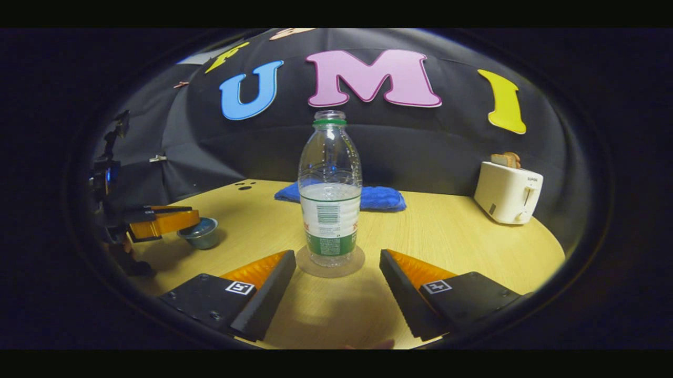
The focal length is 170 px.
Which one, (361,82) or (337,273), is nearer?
(337,273)

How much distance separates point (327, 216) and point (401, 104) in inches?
21.65

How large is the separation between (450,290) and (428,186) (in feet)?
2.039

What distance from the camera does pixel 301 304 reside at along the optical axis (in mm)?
157

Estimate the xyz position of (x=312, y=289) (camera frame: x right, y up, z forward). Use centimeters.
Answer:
(-2.3, -11.1, 18.1)

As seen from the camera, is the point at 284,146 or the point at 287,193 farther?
the point at 284,146

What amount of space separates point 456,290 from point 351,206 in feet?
0.431

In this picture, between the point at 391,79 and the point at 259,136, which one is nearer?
the point at 391,79

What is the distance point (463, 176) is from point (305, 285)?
26.90 inches

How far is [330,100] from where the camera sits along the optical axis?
1.689 ft

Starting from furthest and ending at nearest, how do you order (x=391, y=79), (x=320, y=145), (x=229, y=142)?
(x=229, y=142), (x=391, y=79), (x=320, y=145)

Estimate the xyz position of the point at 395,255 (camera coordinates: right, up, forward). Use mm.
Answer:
(52, -47, 132)

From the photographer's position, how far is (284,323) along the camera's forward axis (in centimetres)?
12.8

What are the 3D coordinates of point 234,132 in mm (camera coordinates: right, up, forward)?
(-437, 372, 616)

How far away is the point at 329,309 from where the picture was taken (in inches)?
5.97

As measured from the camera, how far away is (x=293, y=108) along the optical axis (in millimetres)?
566

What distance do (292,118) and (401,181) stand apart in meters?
0.505

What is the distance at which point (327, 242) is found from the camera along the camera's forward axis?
7.36 inches

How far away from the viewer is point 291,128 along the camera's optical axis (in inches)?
24.22

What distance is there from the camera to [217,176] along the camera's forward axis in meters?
0.661

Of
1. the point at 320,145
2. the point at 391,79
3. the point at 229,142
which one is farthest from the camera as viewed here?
the point at 229,142

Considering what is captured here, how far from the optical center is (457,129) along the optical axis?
45.0 centimetres

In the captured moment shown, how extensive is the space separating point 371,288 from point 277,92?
0.769m
